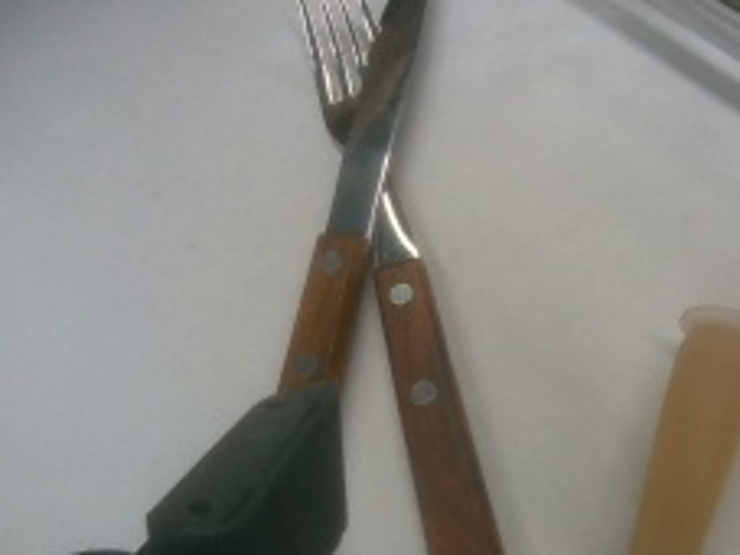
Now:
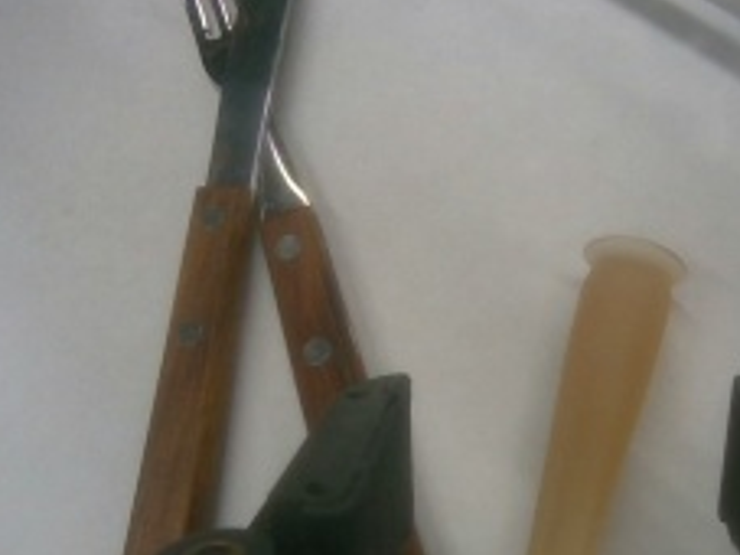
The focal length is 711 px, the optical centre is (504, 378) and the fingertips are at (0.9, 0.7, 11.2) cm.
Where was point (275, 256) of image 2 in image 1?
[387, 301]
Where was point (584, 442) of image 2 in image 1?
[676, 496]
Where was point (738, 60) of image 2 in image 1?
out of view
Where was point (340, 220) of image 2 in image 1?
[447, 274]
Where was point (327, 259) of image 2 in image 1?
[435, 308]
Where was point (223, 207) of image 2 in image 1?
[341, 253]
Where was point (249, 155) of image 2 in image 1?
[366, 208]
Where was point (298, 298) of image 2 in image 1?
[407, 342]
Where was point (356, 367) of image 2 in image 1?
[458, 410]
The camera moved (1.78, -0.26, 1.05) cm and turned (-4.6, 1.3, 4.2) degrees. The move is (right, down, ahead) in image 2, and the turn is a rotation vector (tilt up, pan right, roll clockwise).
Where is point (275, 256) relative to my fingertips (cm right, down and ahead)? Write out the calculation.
In image 1: (387, 301)
Lens distortion: small
With the camera's turn undone = (387, 301) rotated by (4.6, -1.3, -4.2) degrees = (361, 252)
Shift in x = 361 - 275 = 86 px
Pixels from centre = 361 - 504 = -143 px
Depth = (focal length * move right - pixels from centre * move ahead) / shift = (711 * 1.78 - (-143) * 1.05) / 86 = (1265.58 - (-150.15)) / 86 = 1415.73 / 86 = 16.5 cm
Right of the camera = (x - centre x) * depth / focal length = (275 - 504) * 16.5 / 711 = -5.3 cm
Down from the camera = (y - centre y) * depth / focal length = (256 - 378) * 16.5 / 711 = -2.8 cm
From the fingertips = (right, down, depth) - fingertips = (-5.3, -2.8, 16.5) - (0.9, 0.7, 11.2) = (-6.2, -3.5, 5.3) cm
Between the fingers? no
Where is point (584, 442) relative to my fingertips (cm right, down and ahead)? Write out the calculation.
In image 1: (676, 496)
Lens distortion: small
With the camera's turn undone = (676, 496) rotated by (4.6, -1.3, -4.2) degrees = (663, 425)
Shift in x = 663 - 584 = 79 px
Pixels from centre = 663 - 504 = 159 px
Depth = (focal length * move right - pixels from centre * move ahead) / shift = (711 * 1.78 - 159 * 1.05) / 79 = (1265.58 - 166.95) / 79 = 1098.63 / 79 = 13.9 cm
Right of the camera = (x - centre x) * depth / focal length = (584 - 504) * 13.9 / 711 = 1.6 cm
Down from the camera = (y - centre y) * depth / focal length = (442 - 378) * 13.9 / 711 = 1.3 cm
From the fingertips = (right, down, depth) - fingertips = (1.6, 1.3, 13.9) - (0.9, 0.7, 11.2) = (0.7, 0.6, 2.7) cm
Between the fingers? no
